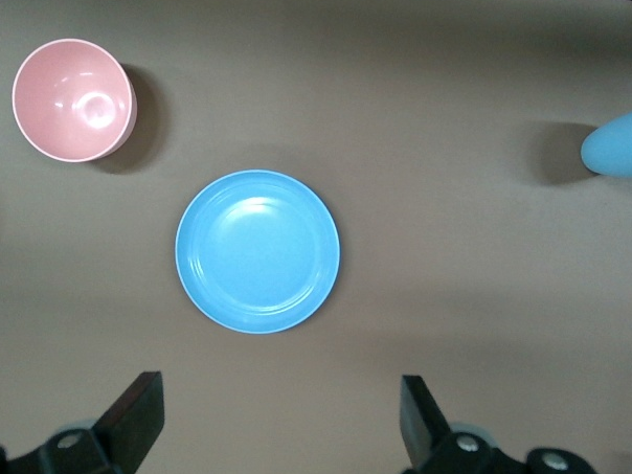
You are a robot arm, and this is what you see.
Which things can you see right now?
I can see a pink bowl, a blue plate, part of a rounded blue object and my two gripper fingers.
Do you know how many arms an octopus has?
An octopus has eight arms.
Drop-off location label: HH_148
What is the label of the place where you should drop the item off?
HH_148
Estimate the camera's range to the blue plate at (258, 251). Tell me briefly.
The range from the camera to the blue plate at (258, 251) is 0.506 m.
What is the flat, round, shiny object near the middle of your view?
It's a blue plate.
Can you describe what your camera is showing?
I see a blue plate and a pink bowl on a plain greyish surface, with part of a rounded blue object at the right edge and my dark gripper fingers at the bottom.
